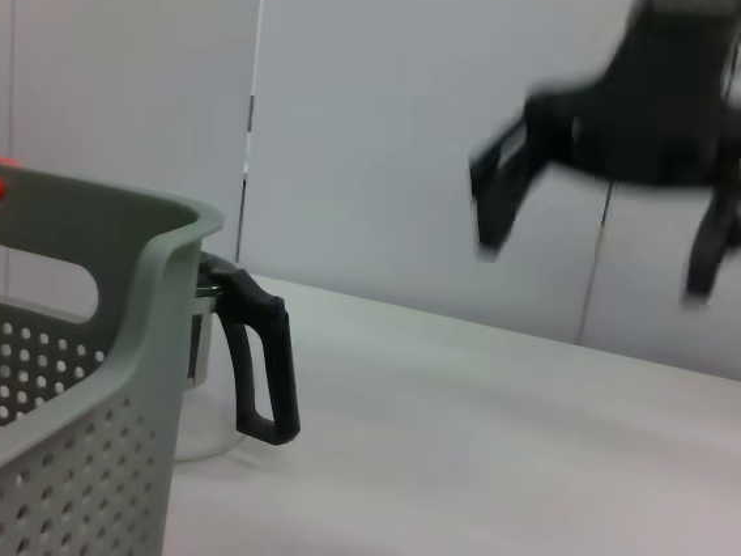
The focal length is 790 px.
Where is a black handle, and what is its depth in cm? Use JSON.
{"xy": [242, 306], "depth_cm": 48.0}
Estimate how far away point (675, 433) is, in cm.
64.7
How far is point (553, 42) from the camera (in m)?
0.786
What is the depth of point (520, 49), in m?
0.795
